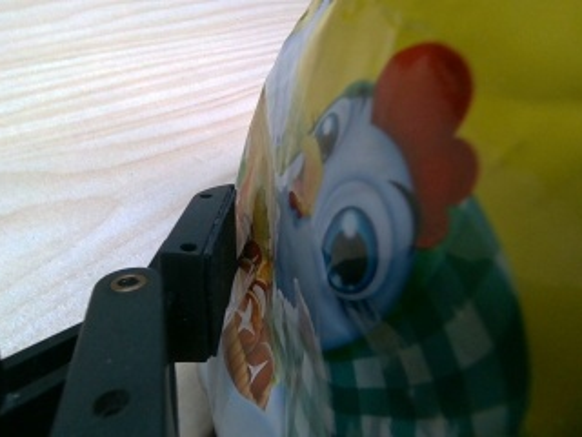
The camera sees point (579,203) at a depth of 0.039 meters.
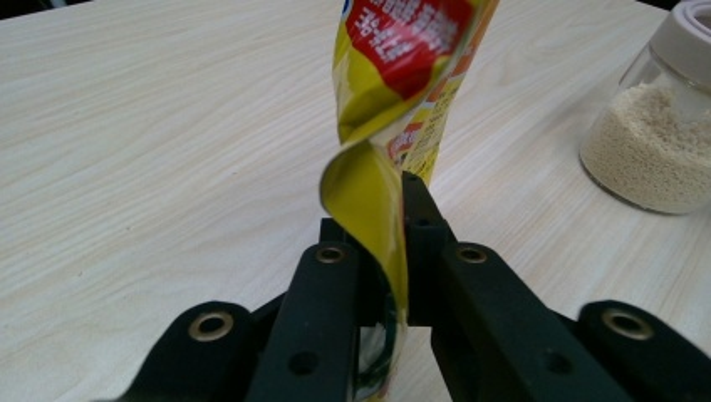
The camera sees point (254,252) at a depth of 0.188 meters.
